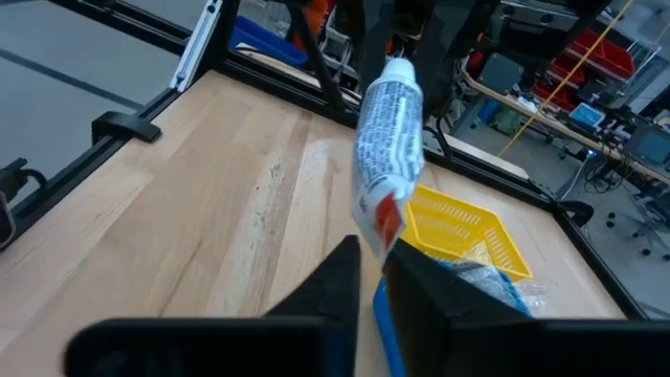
Query: Which object, the surface at 151,58 or the surface at 443,162, has more distance to the camera?
Result: surface at 151,58
Query: Which object, the surface at 542,152 or the surface at 22,152, has more distance to the camera?
Result: surface at 542,152
Query: Which object, the surface at 183,140 or the surface at 551,20, has more distance to the camera?
Result: surface at 183,140
Query: How far does the camera sit from the surface at 45,103, in meters? Roughly is fine. Leave out the unit.
Result: 1.5
Query: what's the real distance the surface at 443,162 to the surface at 151,58
(in meters) Roughly is fine. Leave out the unit.
Result: 2.3
Query: I want to know how far the surface at 22,152 is from the surface at 542,152. (in meters) Roughly is fine. Leave out the unit.
Result: 5.3
Query: What's the distance between the surface at 45,103 and the surface at 551,20, in meters? Roughly is fine. Leave out the unit.
Result: 2.0
